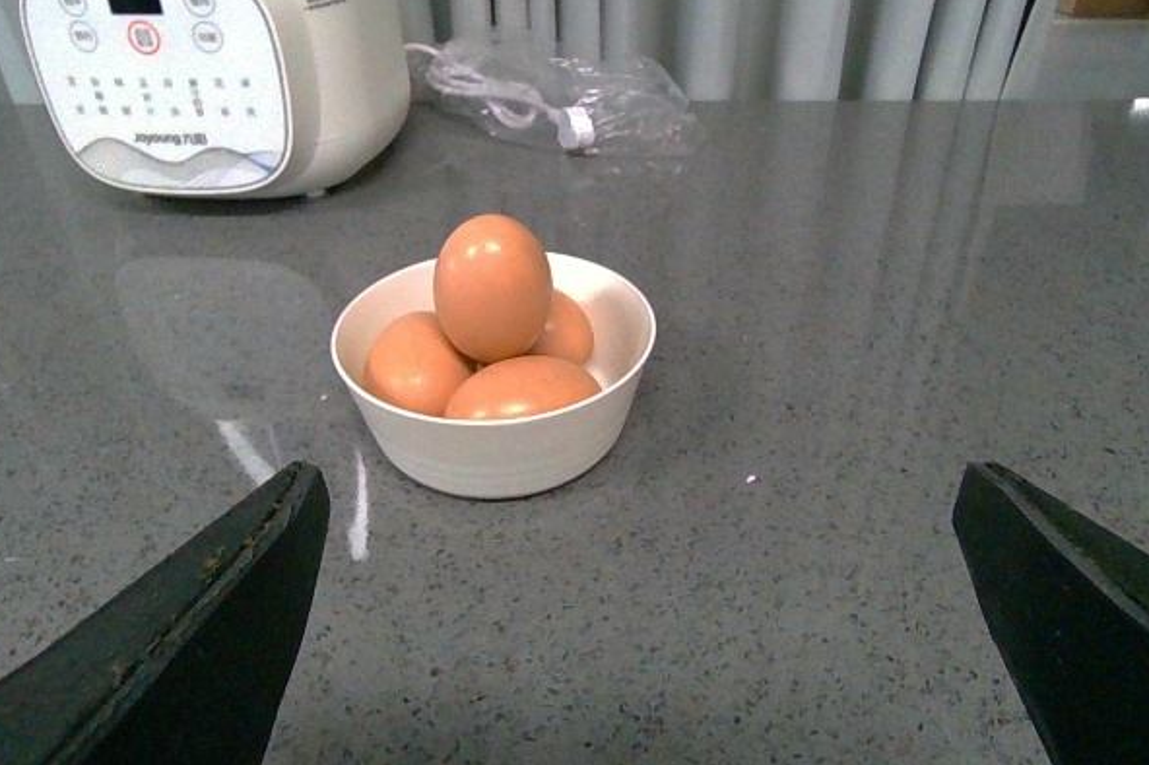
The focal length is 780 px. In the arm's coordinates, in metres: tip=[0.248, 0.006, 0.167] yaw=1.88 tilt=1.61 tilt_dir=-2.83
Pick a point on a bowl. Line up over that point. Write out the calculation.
Bowl: pixel (495, 457)
Spot straight below the gripper: below the picture
Error right in the picture: about -0.033 m
Error up in the picture: about 0.121 m
Picture right, in the arm's axes = (cos(yaw), sin(yaw)) = (cos(1.88), sin(1.88)) = (-0.304, 0.953)
Picture up, in the arm's axes = (-sin(yaw), cos(yaw)) = (-0.953, -0.304)
Move = error right * picture right + error up * picture up = -0.033 * (-0.304, 0.953) + 0.121 * (-0.953, -0.304) = (-0.105, -0.068) m
Target = tip + move = (0.248, 0.006) + (-0.105, -0.068) = (0.143, -0.062) m
Distance to move = sqrt((-0.105)^2 + (-0.068)^2) = 0.125 m
Lined up before the move (within 0.02 m)? 0.125 >= 0.02, so no
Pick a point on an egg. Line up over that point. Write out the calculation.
Egg: pixel (490, 288)
Spot straight below the gripper: below the picture
Error right in the picture: about -0.035 m
Error up in the picture: about 0.158 m
Picture right, in the arm's axes = (cos(yaw), sin(yaw)) = (cos(1.88), sin(1.88)) = (-0.304, 0.953)
Picture up, in the arm's axes = (-sin(yaw), cos(yaw)) = (-0.953, -0.304)
Move = error right * picture right + error up * picture up = -0.035 * (-0.304, 0.953) + 0.158 * (-0.953, -0.304) = (-0.140, -0.081) m
Target = tip + move = (0.248, 0.006) + (-0.140, -0.081) = (0.108, -0.075) m
Distance to move = sqrt((-0.140)^2 + (-0.081)^2) = 0.162 m
Lined up before the move (within 0.02 m)? 0.162 >= 0.02, so no
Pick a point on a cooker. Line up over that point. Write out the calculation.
Cooker: pixel (204, 30)
Spot straight below the gripper: below the picture
Error right in the picture: about -0.208 m
Error up in the picture: about 0.366 m
Picture right, in the arm's axes = (cos(yaw), sin(yaw)) = (cos(1.88), sin(1.88)) = (-0.304, 0.953)
Picture up, in the arm's axes = (-sin(yaw), cos(yaw)) = (-0.953, -0.304)
Move = error right * picture right + error up * picture up = -0.208 * (-0.304, 0.953) + 0.366 * (-0.953, -0.304) = (-0.286, -0.309) m
Target = tip + move = (0.248, 0.006) + (-0.286, -0.309) = (-0.038, -0.303) m
Distance to move = sqrt((-0.286)^2 + (-0.309)^2) = 0.421 m
Lined up before the move (within 0.02 m)? 0.421 >= 0.02, so no
